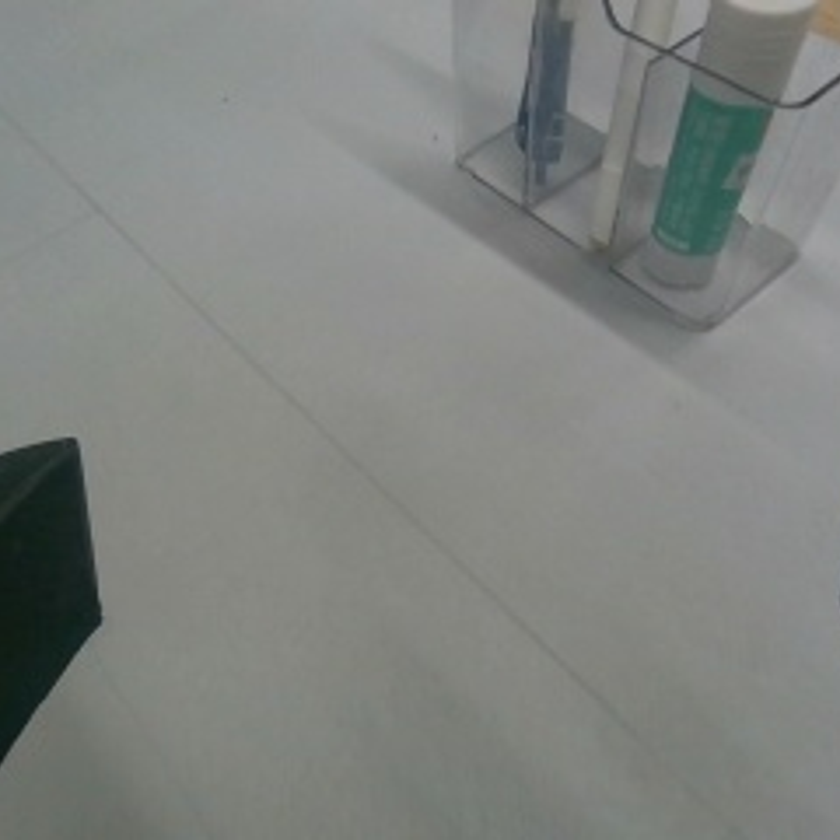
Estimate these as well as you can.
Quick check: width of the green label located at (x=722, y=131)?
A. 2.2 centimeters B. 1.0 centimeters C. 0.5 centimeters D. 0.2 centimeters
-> A
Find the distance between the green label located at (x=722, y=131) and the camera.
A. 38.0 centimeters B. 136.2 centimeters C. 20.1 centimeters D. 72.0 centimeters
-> C
